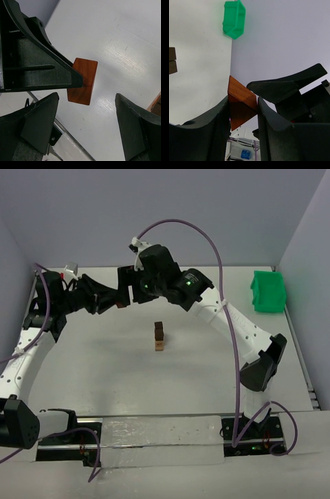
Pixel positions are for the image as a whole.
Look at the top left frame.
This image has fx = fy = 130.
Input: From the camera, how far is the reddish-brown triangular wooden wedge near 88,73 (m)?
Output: 0.160 meters.
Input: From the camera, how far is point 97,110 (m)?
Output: 0.468 meters.
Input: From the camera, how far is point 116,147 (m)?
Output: 0.429 meters.
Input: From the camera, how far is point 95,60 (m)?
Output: 0.484 meters.
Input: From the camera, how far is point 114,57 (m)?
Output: 0.452 meters.
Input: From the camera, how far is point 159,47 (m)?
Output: 0.385 meters.
